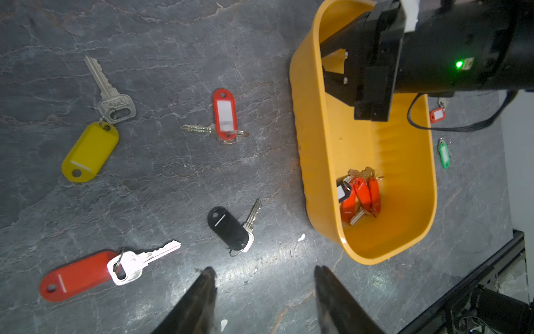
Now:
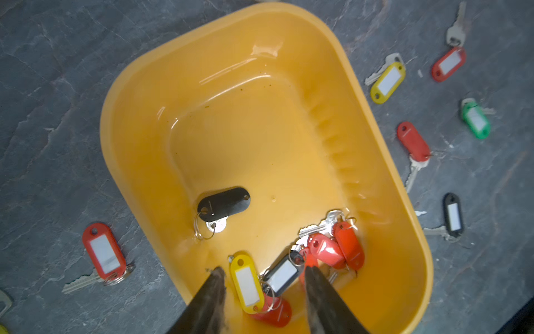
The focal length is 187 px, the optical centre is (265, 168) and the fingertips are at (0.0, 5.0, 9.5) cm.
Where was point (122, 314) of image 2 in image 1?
[217, 172]
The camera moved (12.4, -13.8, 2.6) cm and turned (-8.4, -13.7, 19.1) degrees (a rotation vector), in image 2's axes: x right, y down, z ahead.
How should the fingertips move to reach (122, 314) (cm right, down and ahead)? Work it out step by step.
Match in image 1: (217, 172)
Lens distortion: small
Without the rotation = (217, 172) rotated by (8.4, 13.7, -19.1) degrees = (261, 153)
Disparity in y = 153 - 314 = -161 px
Pixels from centre = 153 - 168 = -15 px
Depth = (focal length * move down - pixels from centre * move ahead) / disparity = (187 * (-13.8) - (-15) * 2.6) / (-161) = (-2580.6 - (-39)) / (-161) = -2541.6 / (-161) = 15.8 cm
Right of the camera ~ -12.1 cm
Down from the camera ~ 11.6 cm
From the fingertips = (right, down, depth) - fingertips = (-12.1, 11.6, 15.8) - (0.0, 5.0, 9.5) = (-12.1, 6.6, 6.3) cm
Between the fingers? no
